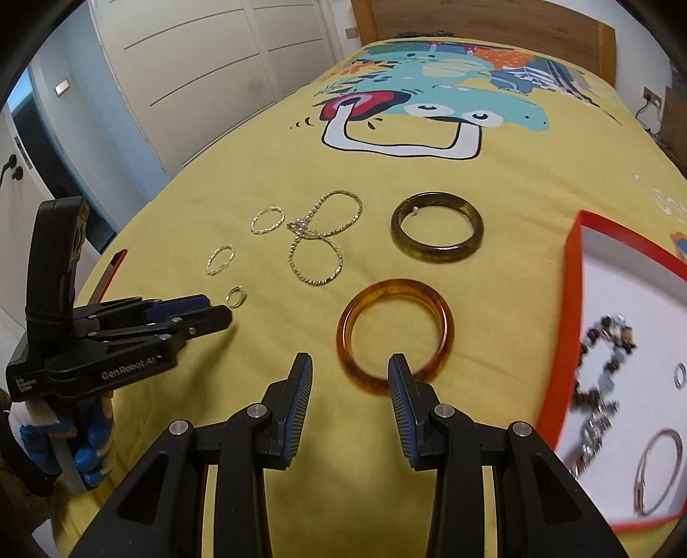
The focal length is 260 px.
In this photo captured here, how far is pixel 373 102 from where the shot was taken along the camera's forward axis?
0.411m

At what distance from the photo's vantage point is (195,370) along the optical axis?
190 mm

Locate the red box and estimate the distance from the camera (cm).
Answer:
(566, 326), 12.4 cm

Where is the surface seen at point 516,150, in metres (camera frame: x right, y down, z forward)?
(0.204, -0.176, 0.242)

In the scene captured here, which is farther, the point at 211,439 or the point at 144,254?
the point at 144,254

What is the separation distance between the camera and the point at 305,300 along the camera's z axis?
19.9 cm

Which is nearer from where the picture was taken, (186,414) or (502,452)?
(502,452)

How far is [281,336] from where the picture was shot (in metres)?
0.188

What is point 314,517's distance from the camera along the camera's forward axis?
0.381 ft

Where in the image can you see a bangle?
[395, 335]

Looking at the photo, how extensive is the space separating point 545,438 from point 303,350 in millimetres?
161

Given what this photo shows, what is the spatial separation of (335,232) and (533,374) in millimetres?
190

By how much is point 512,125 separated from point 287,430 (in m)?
0.446

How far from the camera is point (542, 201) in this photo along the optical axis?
191 mm

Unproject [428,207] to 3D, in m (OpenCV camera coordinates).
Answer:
(0.069, -0.076, 0.219)

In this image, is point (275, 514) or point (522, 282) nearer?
point (275, 514)

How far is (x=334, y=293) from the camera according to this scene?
19.6cm

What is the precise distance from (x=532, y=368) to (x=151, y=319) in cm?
27.3

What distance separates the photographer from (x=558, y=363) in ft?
0.390
